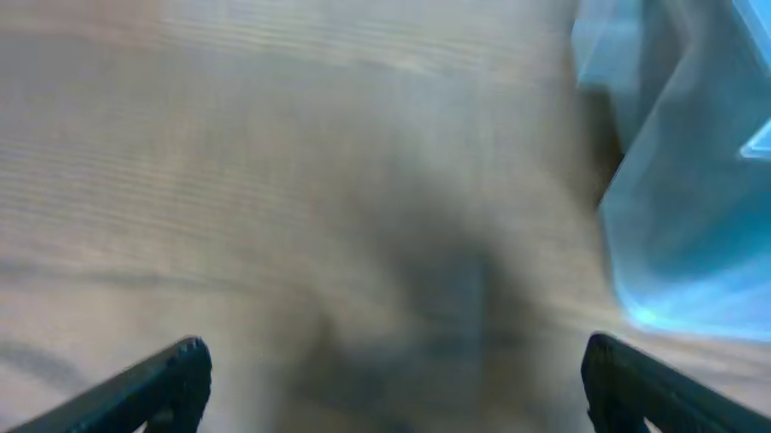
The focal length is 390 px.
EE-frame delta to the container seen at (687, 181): Right 4.1 inches, up 1.0 inches and forward 2.2 inches
